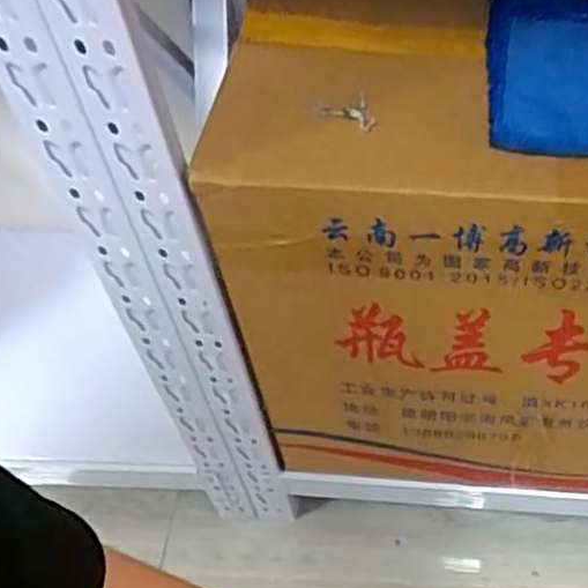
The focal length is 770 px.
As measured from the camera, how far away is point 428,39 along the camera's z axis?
709mm

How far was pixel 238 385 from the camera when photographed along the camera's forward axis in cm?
82.7

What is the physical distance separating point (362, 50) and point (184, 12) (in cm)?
39.6

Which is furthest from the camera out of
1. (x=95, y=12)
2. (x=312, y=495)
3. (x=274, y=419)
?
(x=312, y=495)

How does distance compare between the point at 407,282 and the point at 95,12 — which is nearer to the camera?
the point at 95,12

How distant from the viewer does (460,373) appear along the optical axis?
722mm

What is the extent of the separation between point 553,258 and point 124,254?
357mm

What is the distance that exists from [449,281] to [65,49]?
312 millimetres

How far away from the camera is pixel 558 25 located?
2.117 feet

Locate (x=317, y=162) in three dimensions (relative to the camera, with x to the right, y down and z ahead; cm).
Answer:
(2.0, -9.6, 60.8)

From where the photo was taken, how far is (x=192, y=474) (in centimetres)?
99.3

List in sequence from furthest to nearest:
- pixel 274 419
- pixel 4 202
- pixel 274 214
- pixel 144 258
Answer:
pixel 4 202, pixel 274 419, pixel 144 258, pixel 274 214

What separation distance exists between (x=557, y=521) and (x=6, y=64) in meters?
0.81

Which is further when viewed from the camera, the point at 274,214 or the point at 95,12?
the point at 274,214

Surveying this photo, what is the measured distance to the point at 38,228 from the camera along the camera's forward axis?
1.34 m

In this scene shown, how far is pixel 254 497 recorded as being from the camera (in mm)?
1021

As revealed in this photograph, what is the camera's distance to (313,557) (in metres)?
1.01

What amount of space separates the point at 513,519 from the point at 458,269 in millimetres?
526

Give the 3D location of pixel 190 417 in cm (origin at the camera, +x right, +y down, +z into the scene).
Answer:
(-11.3, 14.0, 88.4)

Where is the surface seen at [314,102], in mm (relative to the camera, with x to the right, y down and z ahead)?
(20, -152, 662)

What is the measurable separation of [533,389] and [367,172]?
0.921ft

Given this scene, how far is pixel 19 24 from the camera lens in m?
0.55

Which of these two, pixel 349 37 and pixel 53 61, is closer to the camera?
pixel 53 61
